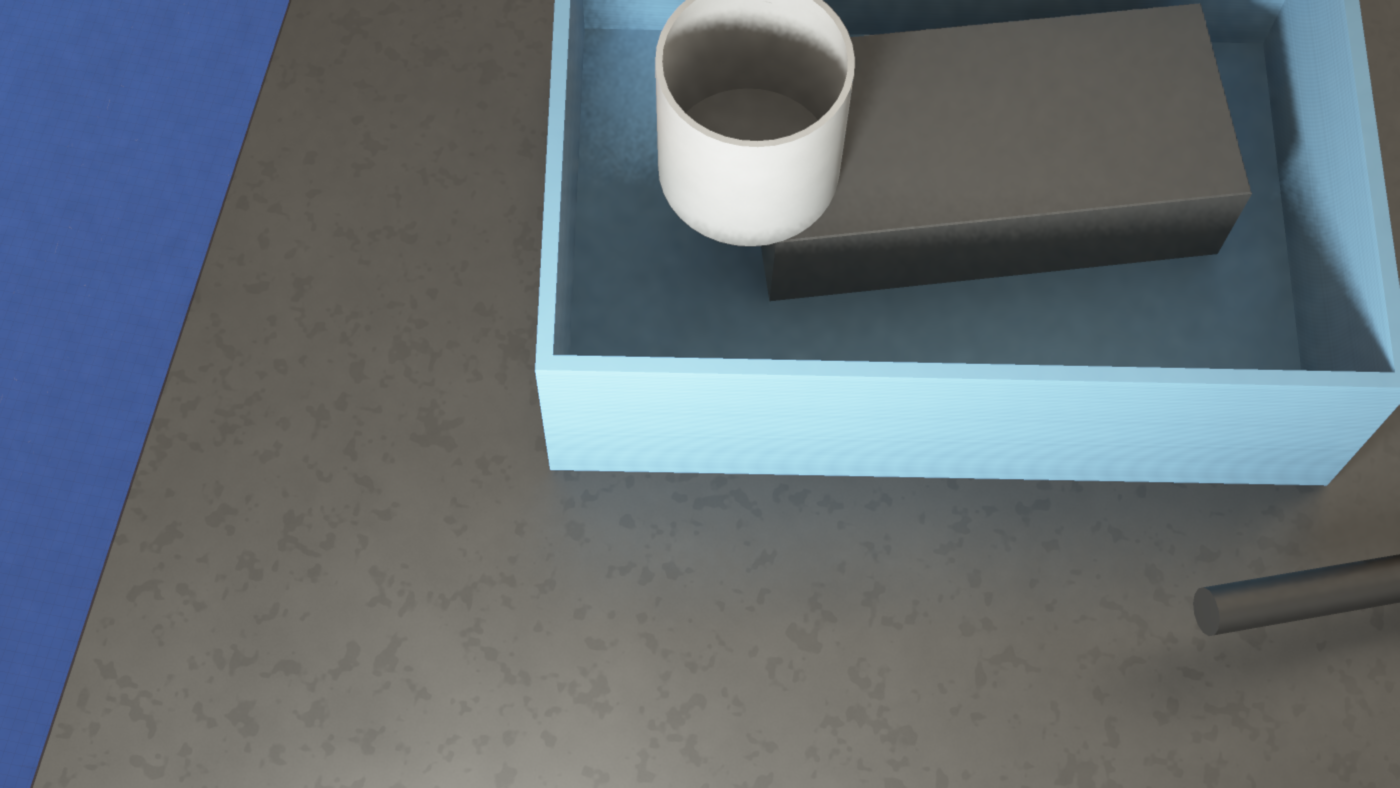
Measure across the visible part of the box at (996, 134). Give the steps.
True size ≈ 12.6 cm
Edge pixels: (985, 24), (1012, 275)
Apparent size = √((1012 − 985)² + (275 − 24)²) = 252 px
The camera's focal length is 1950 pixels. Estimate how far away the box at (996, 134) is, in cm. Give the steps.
Distance = focal length × true size / apparent size = 1950 × 12.6 / 252 = 97.5 cm
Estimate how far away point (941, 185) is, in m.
0.938
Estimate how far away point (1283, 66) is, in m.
1.014
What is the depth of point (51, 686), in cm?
184.7
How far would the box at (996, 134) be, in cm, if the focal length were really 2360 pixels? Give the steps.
Distance = focal length × true size / apparent size = 2360 × 12.6 / 252 = 118.0 cm
